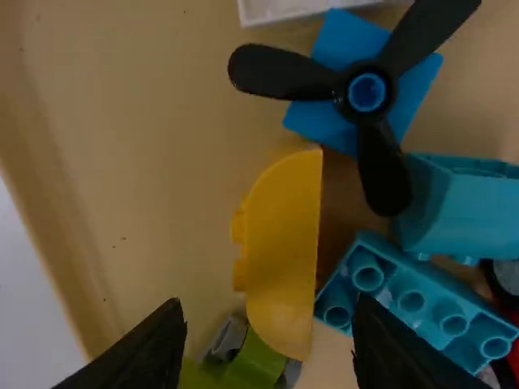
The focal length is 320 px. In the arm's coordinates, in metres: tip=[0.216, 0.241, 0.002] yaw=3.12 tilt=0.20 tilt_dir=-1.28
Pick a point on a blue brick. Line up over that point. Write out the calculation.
Blue brick: pixel (413, 301)
Going straight down, the gripper lands at: (268, 312)
Gap right in the picture ≈ 0.047 m
Gap up in the picture ≈ -0.001 m
Picture right, in the arm's axes = (cos(yaw), sin(yaw)) = (cos(3.12), sin(3.12)) = (-1.000, 0.022)
Picture up, in the arm's axes = (-sin(yaw), cos(yaw)) = (-0.022, -1.000)
Move = gap right × picture right + gap up × picture up = 0.047 × (-1.000, 0.022) + (-0.001) × (-0.022, -1.000) = (-0.047, 0.002) m
Goal = tip + move = (0.216, 0.241) + (-0.047, 0.002) = (0.169, 0.243) m
Length of the move = √((-0.047)² + 0.002²) = 0.047 m
Lined up already (within 0.02 m)? 0.047 ≥ 0.02, so no
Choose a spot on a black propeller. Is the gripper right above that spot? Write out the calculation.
Black propeller: pixel (375, 89)
Going straight down, the gripper lands at: (268, 312)
Gap right in the picture ≈ 0.026 m
Gap up in the picture ≈ 0.064 m
Picture right, in the arm's axes = (cos(yaw), sin(yaw)) = (cos(3.12), sin(3.12)) = (-1.000, 0.022)
Picture up, in the arm's axes = (-sin(yaw), cos(yaw)) = (-0.022, -1.000)
Move = gap right × picture right + gap up × picture up = 0.026 × (-1.000, 0.022) + 0.064 × (-0.022, -1.000) = (-0.027, -0.063) m
Goal = tip + move = (0.216, 0.241) + (-0.027, -0.063) = (0.189, 0.178) m
Length of the move = √((-0.027)² + (-0.063)²) = 0.069 m
Lined up (within 0.02 m)? 0.069 ≥ 0.02, so no
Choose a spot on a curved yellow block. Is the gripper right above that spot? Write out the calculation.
Curved yellow block: pixel (283, 252)
Going straight down, the gripper lands at: (268, 312)
Gap right in the picture ≈ 0.005 m
Gap up in the picture ≈ 0.021 m
Picture right, in the arm's axes = (cos(yaw), sin(yaw)) = (cos(3.12), sin(3.12)) = (-1.000, 0.022)
Picture up, in the arm's axes = (-sin(yaw), cos(yaw)) = (-0.022, -1.000)
Move = gap right × picture right + gap up × picture up = 0.005 × (-1.000, 0.022) + 0.021 × (-0.022, -1.000) = (-0.005, -0.021) m
Goal = tip + move = (0.216, 0.241) + (-0.005, -0.021) = (0.211, 0.220) m
Length of the move = √((-0.005)² + (-0.021)²) = 0.022 m
Lined up (within 0.02 m)? 0.022 ≥ 0.02, so no
